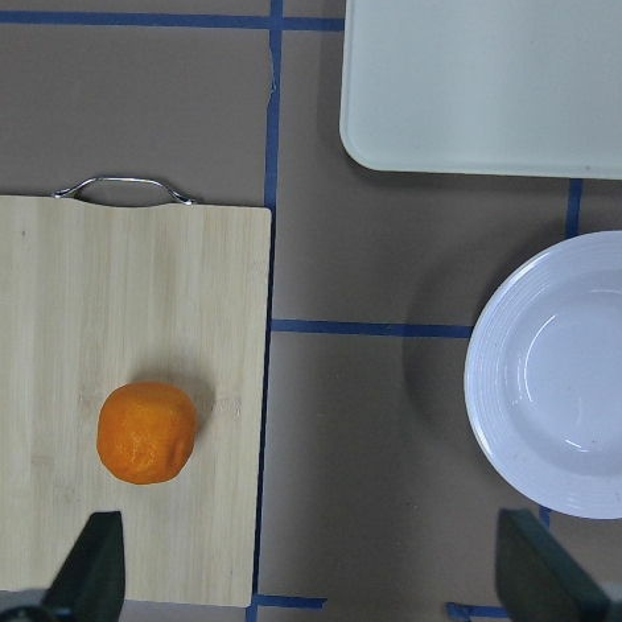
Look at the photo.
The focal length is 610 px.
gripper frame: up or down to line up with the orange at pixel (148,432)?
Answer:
down
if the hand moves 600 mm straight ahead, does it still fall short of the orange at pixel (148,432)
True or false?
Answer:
False
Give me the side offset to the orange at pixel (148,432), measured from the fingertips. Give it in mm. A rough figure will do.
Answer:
91 to the left
